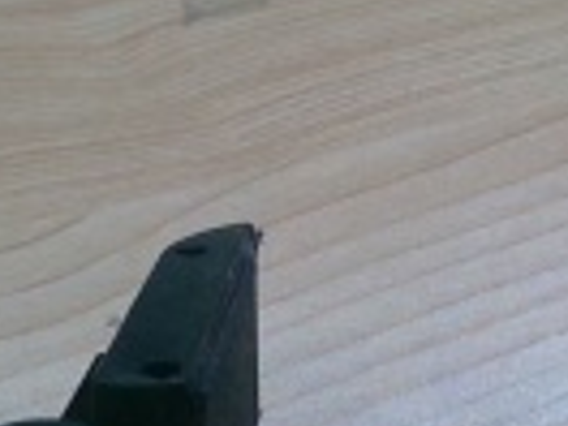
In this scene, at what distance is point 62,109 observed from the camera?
192 mm

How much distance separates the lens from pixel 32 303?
15.9 centimetres

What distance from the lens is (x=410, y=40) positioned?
21.3 cm

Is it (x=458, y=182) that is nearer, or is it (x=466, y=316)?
(x=466, y=316)

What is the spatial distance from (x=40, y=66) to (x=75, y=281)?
0.06 metres

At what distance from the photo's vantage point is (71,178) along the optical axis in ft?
0.59

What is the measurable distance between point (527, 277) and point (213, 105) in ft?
0.24

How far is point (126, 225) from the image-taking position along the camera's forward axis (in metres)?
0.17

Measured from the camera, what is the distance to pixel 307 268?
166mm

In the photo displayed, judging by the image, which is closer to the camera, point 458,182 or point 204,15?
point 458,182

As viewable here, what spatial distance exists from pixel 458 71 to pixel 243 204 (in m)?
0.06

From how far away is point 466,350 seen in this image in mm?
154

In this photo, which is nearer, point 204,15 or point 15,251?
point 15,251

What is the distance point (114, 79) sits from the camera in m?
0.20

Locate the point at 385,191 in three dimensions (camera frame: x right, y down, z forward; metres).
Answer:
(0.020, -0.004, 0.180)

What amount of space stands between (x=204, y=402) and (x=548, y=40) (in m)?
0.17

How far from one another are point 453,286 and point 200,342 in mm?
93

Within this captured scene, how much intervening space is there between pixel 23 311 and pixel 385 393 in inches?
2.42

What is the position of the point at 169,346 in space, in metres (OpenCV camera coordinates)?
(-0.009, 0.011, 0.078)

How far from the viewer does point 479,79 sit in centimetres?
20.5

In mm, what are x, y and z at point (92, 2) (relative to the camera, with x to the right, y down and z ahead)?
(-43, -48, 218)

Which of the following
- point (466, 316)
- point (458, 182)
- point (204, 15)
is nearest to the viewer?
point (466, 316)

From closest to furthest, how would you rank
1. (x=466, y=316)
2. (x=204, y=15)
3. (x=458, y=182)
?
(x=466, y=316) < (x=458, y=182) < (x=204, y=15)
